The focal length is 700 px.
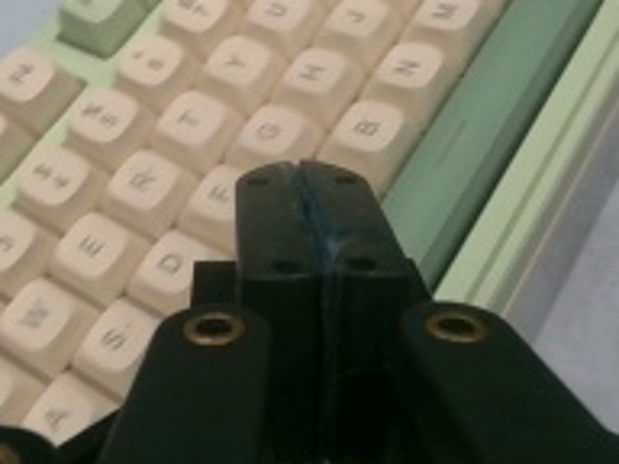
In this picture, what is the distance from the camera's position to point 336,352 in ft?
0.286

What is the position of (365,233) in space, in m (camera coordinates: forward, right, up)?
(0.097, 0.008, 0.000)

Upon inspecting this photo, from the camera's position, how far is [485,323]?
0.267 feet

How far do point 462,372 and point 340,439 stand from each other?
0.082 feet

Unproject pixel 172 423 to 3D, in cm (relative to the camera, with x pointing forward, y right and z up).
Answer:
(6.1, -1.2, -1.7)

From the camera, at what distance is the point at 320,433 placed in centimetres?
9.0

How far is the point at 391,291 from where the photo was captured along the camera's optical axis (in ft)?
0.284

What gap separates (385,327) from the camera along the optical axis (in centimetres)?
8.7

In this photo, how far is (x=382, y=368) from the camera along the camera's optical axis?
0.288 feet

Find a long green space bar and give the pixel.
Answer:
[501, 101]

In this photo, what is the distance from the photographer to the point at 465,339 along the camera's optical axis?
78 millimetres

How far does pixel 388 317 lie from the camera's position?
87 mm
